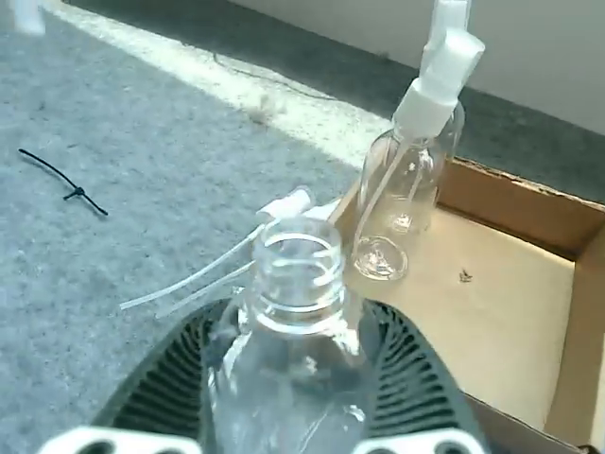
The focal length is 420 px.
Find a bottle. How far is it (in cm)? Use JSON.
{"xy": [288, 385], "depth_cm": 10.5}
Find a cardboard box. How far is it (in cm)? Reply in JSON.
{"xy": [515, 328], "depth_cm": 25.0}
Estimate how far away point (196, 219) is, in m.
0.30
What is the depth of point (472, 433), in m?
0.08
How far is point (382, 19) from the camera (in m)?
0.45
